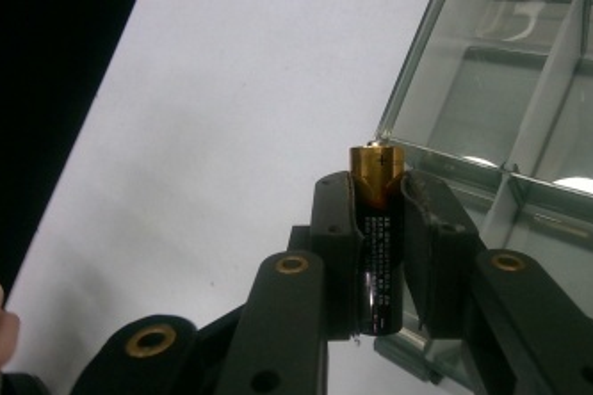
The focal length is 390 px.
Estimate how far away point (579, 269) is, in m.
0.138
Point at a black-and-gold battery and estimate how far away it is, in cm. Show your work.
Location: (376, 157)
Edge pixels: (377, 143), (377, 335)
Span in the image = 335 - 143 = 192 px
Physical span: about 5.0 cm
Depth = focal length * physical span / span in the image = 390 * 5.0 / 192 = 10.2 cm
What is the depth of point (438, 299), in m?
0.078
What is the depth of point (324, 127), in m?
0.206
